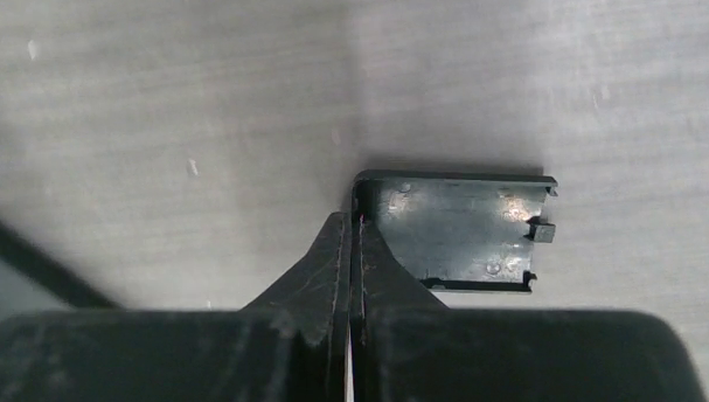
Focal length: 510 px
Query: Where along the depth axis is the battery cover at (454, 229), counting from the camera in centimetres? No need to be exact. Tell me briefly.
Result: 15 centimeters.
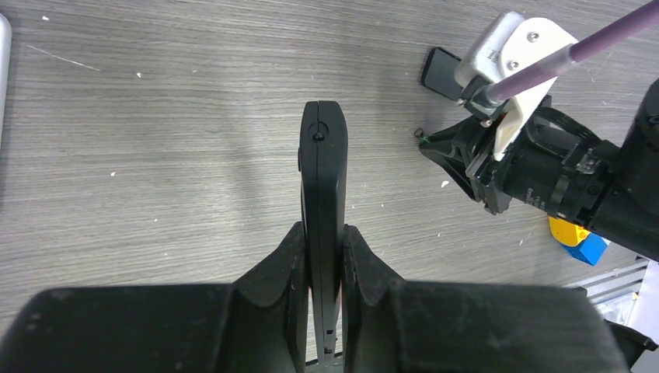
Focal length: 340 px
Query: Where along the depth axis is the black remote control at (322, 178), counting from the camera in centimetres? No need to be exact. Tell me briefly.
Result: 9 centimeters.
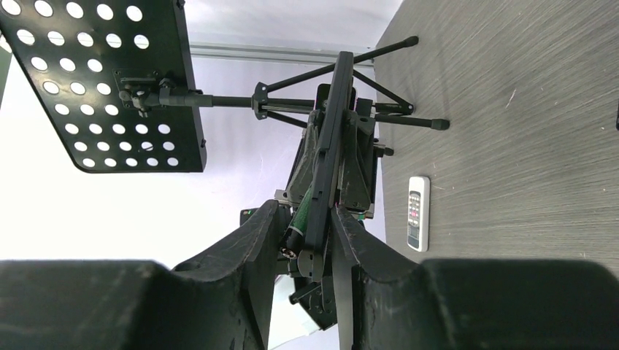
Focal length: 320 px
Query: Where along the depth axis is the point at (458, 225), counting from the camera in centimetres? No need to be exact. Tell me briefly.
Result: 47 centimeters.
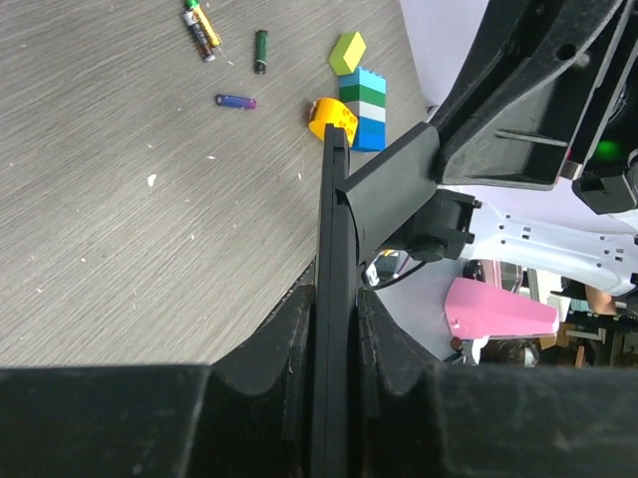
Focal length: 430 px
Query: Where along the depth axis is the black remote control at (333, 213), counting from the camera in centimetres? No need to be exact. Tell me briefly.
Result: 14 centimeters.
